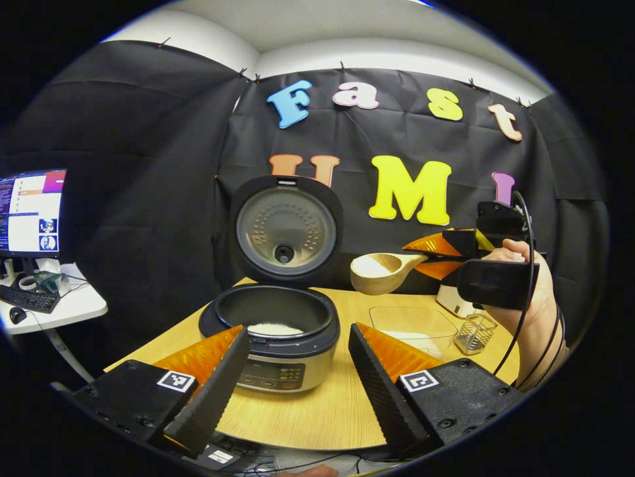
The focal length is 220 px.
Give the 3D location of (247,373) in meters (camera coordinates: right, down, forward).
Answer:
(-0.086, 0.196, 0.205)

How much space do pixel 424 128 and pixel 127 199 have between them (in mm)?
1271

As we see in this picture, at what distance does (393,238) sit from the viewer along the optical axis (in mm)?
787

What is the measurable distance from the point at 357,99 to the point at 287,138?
0.41 meters

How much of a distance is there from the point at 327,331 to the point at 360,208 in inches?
24.90

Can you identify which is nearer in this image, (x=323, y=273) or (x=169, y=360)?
(x=169, y=360)

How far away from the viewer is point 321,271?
40.8 centimetres

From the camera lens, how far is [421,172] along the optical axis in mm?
727

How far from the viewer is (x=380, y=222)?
0.80m

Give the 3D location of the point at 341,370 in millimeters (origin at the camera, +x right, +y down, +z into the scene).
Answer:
(51, 285, 327)

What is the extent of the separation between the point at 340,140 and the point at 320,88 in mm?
398

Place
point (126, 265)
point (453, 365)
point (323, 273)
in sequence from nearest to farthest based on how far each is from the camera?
point (453, 365)
point (323, 273)
point (126, 265)

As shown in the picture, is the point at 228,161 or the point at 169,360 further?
the point at 228,161

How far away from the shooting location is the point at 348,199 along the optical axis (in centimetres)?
82.1

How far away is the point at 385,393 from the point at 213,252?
1.00 m

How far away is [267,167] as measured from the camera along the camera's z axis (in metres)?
0.88

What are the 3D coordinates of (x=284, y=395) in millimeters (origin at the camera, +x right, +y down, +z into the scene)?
(-48, 284, 245)

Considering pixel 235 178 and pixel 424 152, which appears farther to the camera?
pixel 235 178

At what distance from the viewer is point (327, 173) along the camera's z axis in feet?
2.75

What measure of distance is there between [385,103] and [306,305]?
981mm

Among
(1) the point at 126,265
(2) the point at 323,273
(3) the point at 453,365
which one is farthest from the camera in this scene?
(1) the point at 126,265

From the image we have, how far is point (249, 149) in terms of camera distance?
2.907 feet

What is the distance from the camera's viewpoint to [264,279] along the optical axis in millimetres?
402
